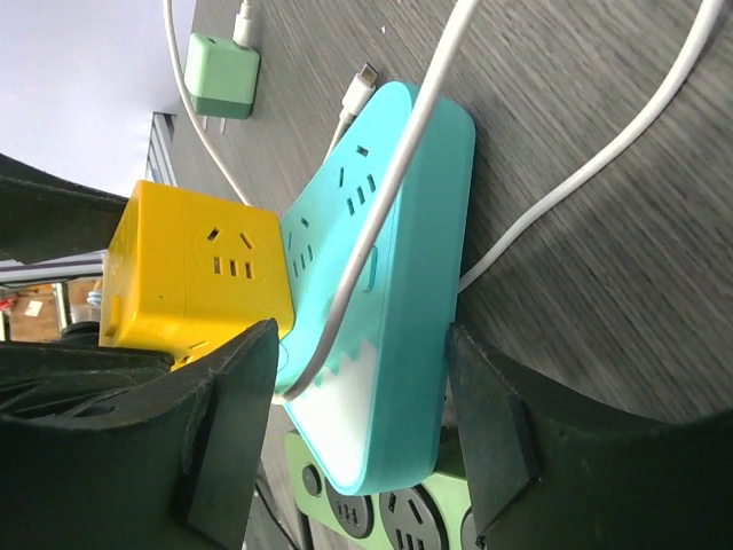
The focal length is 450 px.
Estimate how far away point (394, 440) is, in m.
0.14
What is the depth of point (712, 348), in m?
0.11
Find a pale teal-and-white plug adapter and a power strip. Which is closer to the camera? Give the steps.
Pale teal-and-white plug adapter: at (222, 65), depth ≈ 27.7 cm
Power strip: at (368, 418), depth ≈ 13.4 cm
Depths: 13.4 < 27.7
Answer: power strip
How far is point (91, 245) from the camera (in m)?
0.20
